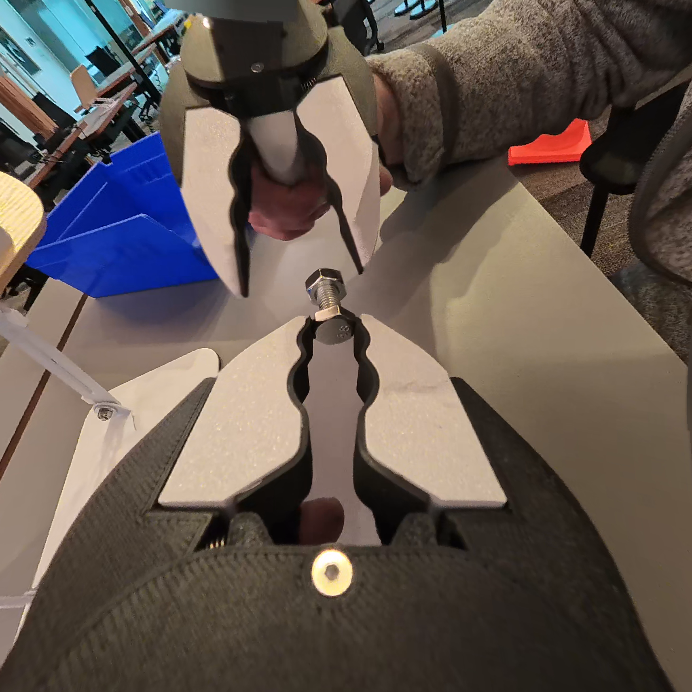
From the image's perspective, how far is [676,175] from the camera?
194 mm

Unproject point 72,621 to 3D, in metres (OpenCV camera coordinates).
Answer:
(-0.040, 0.040, 0.046)

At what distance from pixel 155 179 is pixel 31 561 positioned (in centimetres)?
50.5

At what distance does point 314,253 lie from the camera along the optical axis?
13.21 inches

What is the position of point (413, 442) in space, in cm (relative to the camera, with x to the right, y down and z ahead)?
(1.5, 2.2, 7.5)

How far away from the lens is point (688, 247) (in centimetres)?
21.2

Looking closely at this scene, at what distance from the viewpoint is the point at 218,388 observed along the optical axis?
0.290 ft

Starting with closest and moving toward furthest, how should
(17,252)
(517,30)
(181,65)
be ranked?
(181,65) → (17,252) → (517,30)

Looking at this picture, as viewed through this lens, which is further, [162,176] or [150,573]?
[162,176]

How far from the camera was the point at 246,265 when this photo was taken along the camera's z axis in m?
0.14

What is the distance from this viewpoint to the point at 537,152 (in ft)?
4.49

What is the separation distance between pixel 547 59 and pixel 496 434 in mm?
323

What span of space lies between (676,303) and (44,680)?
37.0cm

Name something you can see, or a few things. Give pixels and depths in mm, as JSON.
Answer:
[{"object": "bolt", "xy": [327, 301], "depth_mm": 135}]

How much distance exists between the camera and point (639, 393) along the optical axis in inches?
6.66

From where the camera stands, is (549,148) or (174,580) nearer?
(174,580)

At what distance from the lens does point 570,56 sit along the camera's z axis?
10.13 inches

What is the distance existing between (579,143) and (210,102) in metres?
1.65
